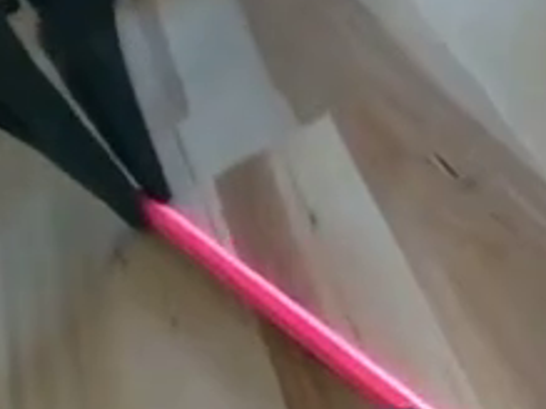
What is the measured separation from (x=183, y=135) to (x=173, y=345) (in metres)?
0.091

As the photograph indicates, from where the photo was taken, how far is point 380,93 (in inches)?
10.40

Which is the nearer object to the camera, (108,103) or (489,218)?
(489,218)

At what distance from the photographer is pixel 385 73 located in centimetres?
26.9

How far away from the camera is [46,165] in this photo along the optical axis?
0.327 meters

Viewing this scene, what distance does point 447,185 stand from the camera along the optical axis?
0.224 meters

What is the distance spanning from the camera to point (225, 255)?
0.244 m

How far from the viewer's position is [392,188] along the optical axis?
0.767 ft

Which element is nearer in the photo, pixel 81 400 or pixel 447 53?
pixel 81 400

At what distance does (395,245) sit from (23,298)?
0.429 ft

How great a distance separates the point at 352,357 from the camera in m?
0.202

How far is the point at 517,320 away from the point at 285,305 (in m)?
0.065

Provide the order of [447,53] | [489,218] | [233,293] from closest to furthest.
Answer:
1. [489,218]
2. [233,293]
3. [447,53]

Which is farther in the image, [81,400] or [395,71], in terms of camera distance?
[395,71]

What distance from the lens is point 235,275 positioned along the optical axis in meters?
0.237

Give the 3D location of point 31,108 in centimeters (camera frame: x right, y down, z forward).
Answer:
(-6.4, -2.5, 24.2)

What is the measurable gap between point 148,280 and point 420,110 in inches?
3.87

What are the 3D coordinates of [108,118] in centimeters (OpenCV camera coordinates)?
(-4.8, -2.5, 26.4)

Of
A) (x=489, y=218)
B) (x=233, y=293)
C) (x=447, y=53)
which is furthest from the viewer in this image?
(x=447, y=53)

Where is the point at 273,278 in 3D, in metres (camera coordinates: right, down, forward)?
(0.001, 0.021, 0.234)

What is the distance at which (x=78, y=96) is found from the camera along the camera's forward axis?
265 millimetres

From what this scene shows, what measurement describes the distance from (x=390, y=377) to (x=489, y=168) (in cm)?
6.7

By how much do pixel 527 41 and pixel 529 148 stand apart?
46mm
